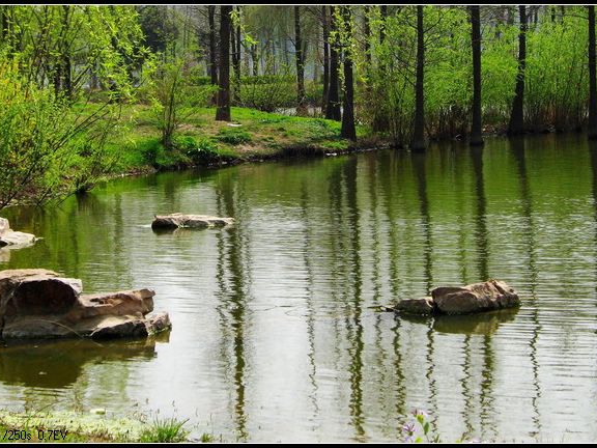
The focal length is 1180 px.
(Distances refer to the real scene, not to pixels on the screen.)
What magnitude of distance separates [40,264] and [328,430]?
1089 centimetres

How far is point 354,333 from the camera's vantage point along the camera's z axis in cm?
1446

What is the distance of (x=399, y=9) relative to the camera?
160 ft

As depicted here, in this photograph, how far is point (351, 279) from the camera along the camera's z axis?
59.5 feet

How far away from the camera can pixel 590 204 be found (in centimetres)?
2641

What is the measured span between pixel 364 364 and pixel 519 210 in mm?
13788

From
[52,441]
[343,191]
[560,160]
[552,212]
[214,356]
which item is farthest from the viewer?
[560,160]

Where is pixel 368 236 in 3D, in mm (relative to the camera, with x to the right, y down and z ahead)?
(1344, 249, 22672)

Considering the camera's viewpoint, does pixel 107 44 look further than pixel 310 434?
Yes

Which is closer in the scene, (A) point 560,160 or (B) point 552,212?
(B) point 552,212

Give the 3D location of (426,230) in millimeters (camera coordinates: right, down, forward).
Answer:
(2514, 132, 23172)

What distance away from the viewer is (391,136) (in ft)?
155

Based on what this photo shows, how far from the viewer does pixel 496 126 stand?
54719 mm

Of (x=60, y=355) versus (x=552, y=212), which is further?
(x=552, y=212)

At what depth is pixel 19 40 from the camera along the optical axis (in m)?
28.7

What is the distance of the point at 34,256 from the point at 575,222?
1059 centimetres

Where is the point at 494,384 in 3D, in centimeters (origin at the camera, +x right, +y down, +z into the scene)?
(200, 163, 1204)

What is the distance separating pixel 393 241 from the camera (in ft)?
72.2

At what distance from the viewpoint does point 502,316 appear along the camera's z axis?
49.7ft

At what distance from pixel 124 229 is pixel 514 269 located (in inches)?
372

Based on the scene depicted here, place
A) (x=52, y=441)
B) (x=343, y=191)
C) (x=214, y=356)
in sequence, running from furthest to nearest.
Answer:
(x=343, y=191)
(x=214, y=356)
(x=52, y=441)

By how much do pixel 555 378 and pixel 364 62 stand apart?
1371 inches

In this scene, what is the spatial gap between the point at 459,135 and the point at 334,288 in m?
34.9
